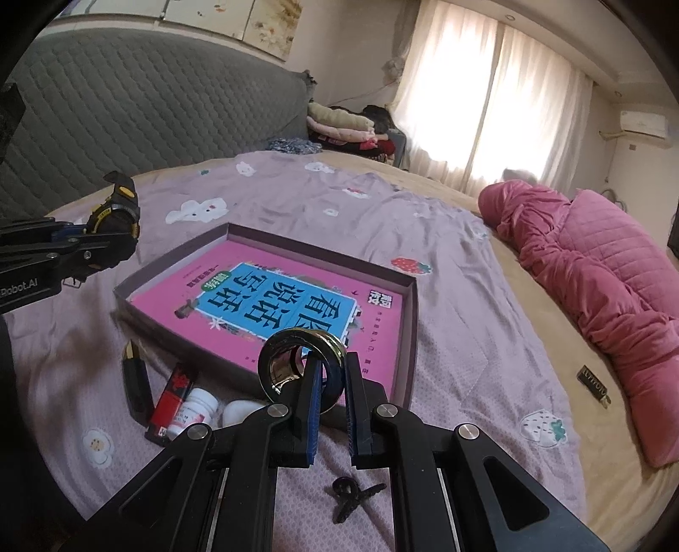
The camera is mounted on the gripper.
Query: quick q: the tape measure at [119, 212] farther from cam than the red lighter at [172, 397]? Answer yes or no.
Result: no
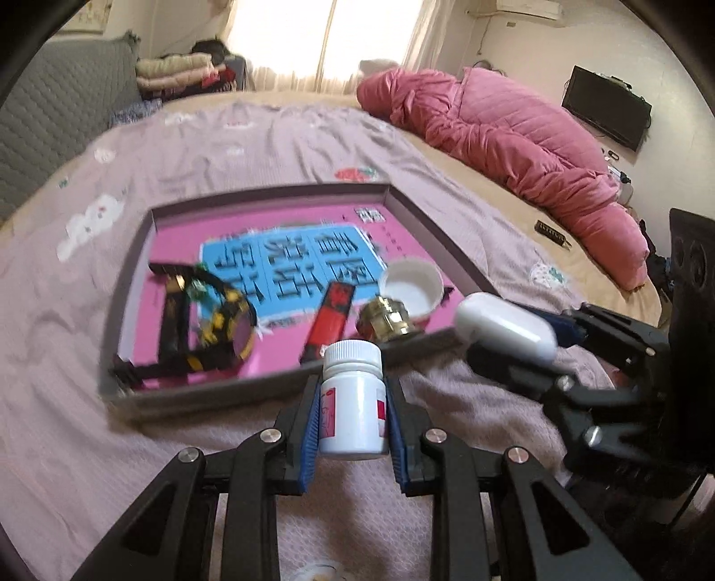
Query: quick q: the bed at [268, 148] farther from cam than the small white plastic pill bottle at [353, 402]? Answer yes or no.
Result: yes
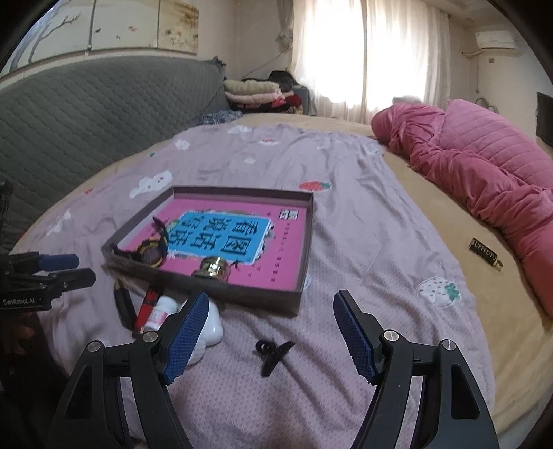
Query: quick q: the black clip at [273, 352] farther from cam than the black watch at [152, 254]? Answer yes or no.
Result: no
